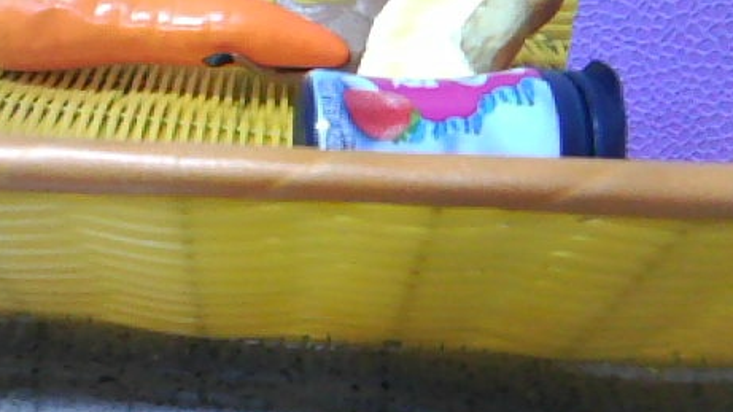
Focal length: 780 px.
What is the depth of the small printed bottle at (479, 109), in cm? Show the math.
Real span: about 8.3 cm
Edge pixels: (298, 109), (624, 109)
Span in pixels = 624 - 298 = 326 px
Depth = focal length * real span / span in pixels = 780 * 8.3 / 326 = 19.9 cm
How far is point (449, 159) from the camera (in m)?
0.133
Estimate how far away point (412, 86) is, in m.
0.202
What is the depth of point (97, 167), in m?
0.131
